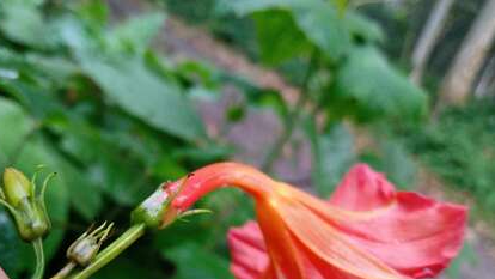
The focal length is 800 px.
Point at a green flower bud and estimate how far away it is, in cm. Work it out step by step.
Pixel: (24, 204)
Edge pixels: (5, 169), (42, 236)
Size in the image = √((42 − 5)² + (236 − 169)²) = 77 px
Actual size ≈ 1.4 cm
Distance = focal length × actual size ÷ size in the image = 800 × 1.4 ÷ 77 = 14.5 cm
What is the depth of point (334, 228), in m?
0.205
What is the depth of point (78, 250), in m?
0.146
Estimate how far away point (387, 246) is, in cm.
20.9
